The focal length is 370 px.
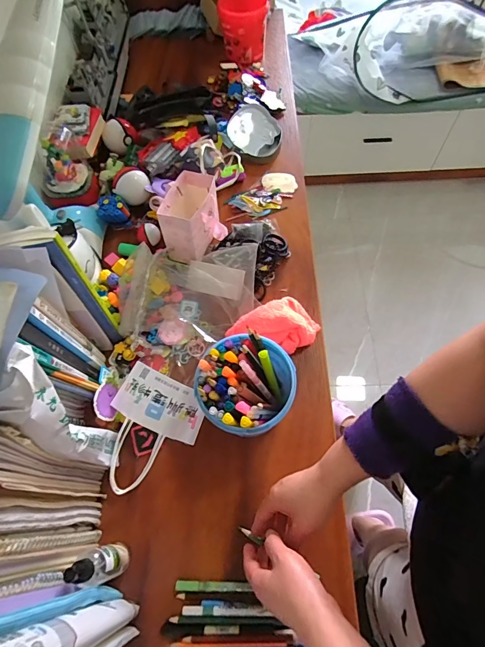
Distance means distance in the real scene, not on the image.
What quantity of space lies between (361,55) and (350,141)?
1.085 ft

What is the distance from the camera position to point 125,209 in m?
0.73

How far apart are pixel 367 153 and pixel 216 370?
153.6cm

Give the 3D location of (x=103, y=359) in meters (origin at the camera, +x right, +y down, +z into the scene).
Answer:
(-0.238, 0.061, 0.633)

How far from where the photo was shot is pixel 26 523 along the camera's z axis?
0.36 m

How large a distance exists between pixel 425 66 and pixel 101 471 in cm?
173.8

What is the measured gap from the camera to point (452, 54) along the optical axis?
135.3 cm

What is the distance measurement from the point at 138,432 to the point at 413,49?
1671mm

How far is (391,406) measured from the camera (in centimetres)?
37.6

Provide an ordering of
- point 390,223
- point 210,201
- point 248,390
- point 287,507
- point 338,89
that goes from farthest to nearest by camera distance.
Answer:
point 390,223
point 338,89
point 210,201
point 248,390
point 287,507

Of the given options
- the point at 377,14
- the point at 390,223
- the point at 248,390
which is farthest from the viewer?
the point at 390,223

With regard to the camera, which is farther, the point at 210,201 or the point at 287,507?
the point at 210,201

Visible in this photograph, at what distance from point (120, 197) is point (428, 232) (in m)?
1.84

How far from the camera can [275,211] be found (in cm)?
76.3

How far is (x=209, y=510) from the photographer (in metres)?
0.54

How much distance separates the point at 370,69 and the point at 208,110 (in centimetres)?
86.2

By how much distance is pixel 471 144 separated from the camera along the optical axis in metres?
1.56

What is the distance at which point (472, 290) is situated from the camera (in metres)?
1.55

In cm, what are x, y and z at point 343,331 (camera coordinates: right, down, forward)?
(40.9, 3.2, 149.6)

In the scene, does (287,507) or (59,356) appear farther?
(59,356)

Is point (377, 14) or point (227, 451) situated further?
point (377, 14)

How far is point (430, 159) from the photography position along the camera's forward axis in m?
1.65

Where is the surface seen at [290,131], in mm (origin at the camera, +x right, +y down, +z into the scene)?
(118, -470, 879)
